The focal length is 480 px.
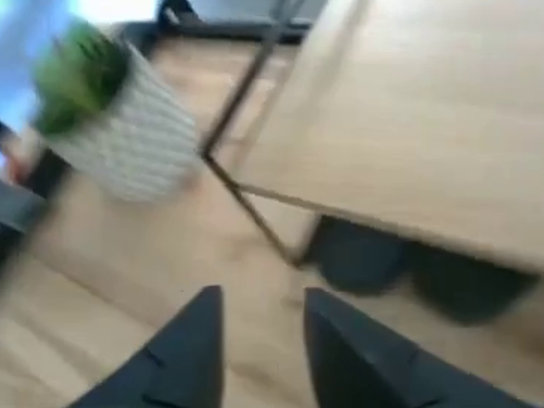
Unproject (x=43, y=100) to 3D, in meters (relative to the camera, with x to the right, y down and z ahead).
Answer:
(-0.223, -0.101, 0.459)

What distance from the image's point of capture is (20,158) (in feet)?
2.10

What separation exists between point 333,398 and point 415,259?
0.30m

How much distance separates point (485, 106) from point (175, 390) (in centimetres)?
26.7

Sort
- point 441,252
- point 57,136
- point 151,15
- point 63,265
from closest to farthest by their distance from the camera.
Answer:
point 441,252 → point 57,136 → point 63,265 → point 151,15

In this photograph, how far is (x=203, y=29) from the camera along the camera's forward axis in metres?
0.65

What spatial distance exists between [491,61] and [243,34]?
0.38m

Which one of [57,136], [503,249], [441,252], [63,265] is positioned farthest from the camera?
[63,265]

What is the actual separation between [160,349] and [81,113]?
1.368ft

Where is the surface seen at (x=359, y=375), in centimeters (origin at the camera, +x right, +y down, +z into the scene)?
(1.4, 2.7, 7.7)

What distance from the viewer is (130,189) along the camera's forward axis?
0.49m

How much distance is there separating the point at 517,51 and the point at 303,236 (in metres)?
0.23

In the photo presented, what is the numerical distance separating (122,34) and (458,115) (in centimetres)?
56.5

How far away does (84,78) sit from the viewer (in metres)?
0.44

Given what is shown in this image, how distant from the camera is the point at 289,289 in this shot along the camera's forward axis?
0.43 metres

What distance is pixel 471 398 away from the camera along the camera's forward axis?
0.06 meters

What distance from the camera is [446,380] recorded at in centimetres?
6.8

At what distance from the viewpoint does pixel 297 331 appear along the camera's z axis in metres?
0.41

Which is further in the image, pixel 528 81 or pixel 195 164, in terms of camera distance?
pixel 195 164

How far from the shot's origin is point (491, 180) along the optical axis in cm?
25.7

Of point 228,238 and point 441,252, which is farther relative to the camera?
point 228,238

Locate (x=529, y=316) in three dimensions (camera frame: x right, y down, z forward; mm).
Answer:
(179, 79, 351)

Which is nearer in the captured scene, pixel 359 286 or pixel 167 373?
pixel 167 373
